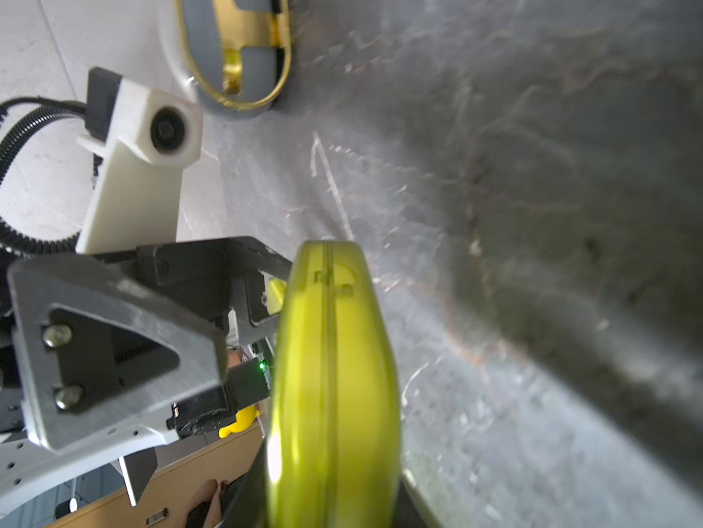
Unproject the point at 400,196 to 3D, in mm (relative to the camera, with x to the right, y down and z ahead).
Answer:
(20, -27, 127)

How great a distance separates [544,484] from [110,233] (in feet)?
0.64

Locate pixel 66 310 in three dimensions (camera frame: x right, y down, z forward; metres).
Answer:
(-0.099, 0.015, 0.095)

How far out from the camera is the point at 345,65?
136 mm

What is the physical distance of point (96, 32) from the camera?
0.38 m

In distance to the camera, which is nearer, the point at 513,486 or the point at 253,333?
the point at 513,486

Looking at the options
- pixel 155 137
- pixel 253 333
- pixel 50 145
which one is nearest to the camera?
pixel 155 137

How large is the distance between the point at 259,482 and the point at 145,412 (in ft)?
0.23

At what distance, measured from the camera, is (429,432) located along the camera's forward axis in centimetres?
14.9

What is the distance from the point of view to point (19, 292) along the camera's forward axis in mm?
92

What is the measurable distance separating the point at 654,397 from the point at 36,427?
0.630ft

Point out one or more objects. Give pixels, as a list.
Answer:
- yellow-green pillbox [333, 365]

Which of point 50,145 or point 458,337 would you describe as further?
point 50,145

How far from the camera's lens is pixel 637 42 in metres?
0.06

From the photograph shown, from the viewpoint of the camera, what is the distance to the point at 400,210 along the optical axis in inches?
5.09

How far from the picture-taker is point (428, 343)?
0.13 m

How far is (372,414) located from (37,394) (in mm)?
125

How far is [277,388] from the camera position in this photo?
0.213 feet
